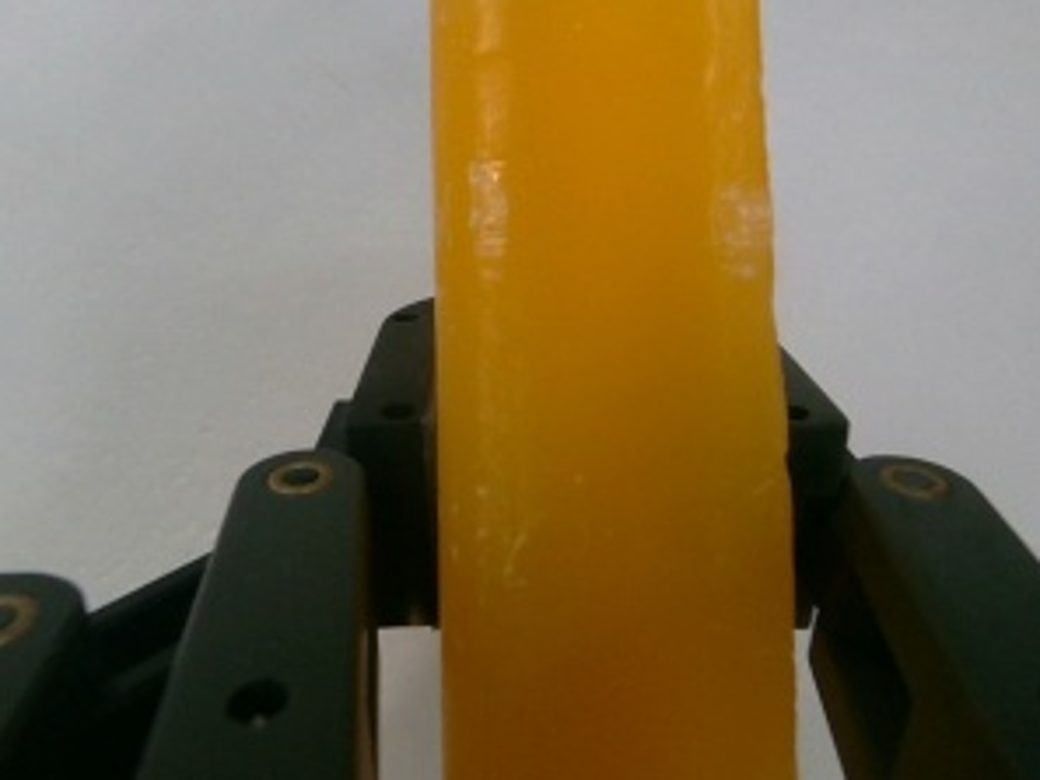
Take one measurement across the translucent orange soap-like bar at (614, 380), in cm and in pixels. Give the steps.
True size ≈ 3.4 cm
Opposite edges: (440, 385), (779, 377)
Size in the image = √((779 - 440)² + (385 - 377)²) = 339 px
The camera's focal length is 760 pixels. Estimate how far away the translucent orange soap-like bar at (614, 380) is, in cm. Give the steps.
Distance = focal length · true size / size in the image = 760 · 3.4 / 339 = 7.6 cm
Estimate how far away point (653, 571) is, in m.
0.073
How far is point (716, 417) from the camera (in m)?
0.075
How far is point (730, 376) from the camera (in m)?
0.075
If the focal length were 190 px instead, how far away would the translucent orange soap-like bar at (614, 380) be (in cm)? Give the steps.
Distance = focal length · true size / size in the image = 190 · 3.4 / 339 = 1.9 cm
